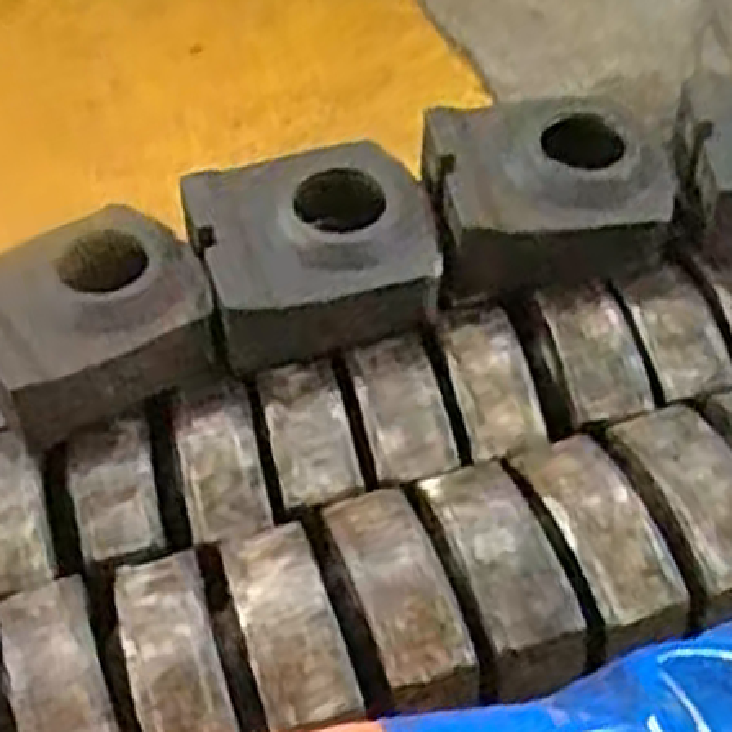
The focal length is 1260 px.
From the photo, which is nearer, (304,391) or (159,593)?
(159,593)

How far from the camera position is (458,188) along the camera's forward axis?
104.0 cm

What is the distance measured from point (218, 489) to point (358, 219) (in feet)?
0.813

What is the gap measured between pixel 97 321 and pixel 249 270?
0.125m

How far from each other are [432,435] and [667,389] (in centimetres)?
18.9

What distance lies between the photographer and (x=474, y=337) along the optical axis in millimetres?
1014

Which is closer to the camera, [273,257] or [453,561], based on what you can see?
[453,561]

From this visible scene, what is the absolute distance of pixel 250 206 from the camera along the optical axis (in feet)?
3.355

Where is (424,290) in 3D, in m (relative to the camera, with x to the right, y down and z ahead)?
(0.046, -0.061, 1.016)

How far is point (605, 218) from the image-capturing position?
3.394 feet

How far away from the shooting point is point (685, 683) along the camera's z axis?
323 millimetres

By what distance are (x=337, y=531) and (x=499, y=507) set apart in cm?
12.0

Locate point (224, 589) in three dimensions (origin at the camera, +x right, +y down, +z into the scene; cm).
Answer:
(-10.0, 15.8, 88.3)

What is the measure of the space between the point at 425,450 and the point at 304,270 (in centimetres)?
17.3

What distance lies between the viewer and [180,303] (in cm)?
97.8

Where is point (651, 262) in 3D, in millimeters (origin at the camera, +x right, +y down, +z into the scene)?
(231, -84, 1038)

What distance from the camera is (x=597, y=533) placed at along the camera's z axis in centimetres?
88.1

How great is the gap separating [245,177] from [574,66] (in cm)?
71.0

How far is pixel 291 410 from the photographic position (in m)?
0.974

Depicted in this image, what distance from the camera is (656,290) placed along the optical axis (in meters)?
1.035

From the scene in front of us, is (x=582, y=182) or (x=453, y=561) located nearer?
(x=453, y=561)
